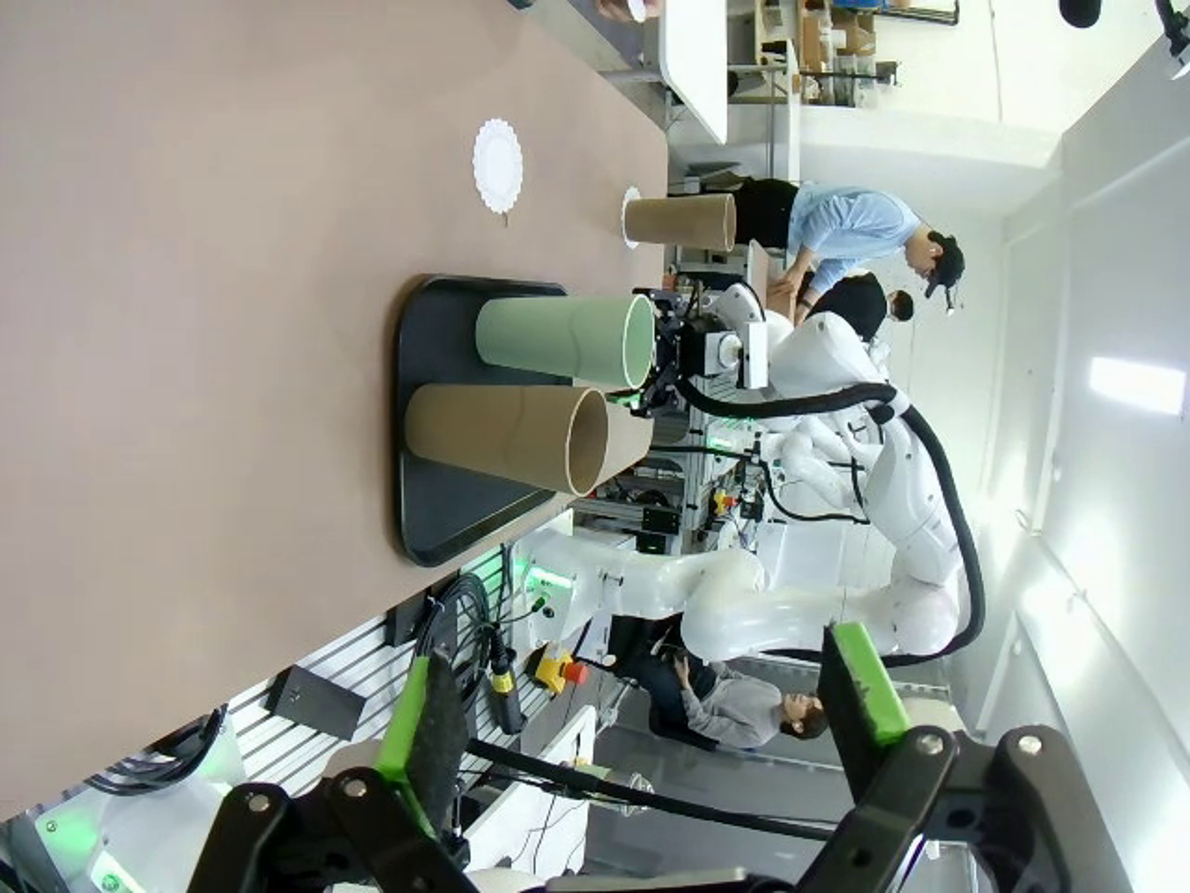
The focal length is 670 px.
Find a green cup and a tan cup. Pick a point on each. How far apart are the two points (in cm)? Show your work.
Green cup: at (592, 339), depth ≈ 58.4 cm
Tan cup: at (540, 436), depth ≈ 49.8 cm
Offset in the image plane ≈ 9.5 cm
Depth offset = 58.4 − 49.8 = 8.6 cm
Straight-line distance = √(offset in the image plane² + depth offset²) = √(9.5² + 8.6²) = 12.8 cm
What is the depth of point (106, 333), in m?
0.291
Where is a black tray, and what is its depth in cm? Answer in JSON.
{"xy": [449, 506], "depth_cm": 63.9}
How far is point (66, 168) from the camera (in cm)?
24.4
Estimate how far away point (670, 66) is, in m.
1.138
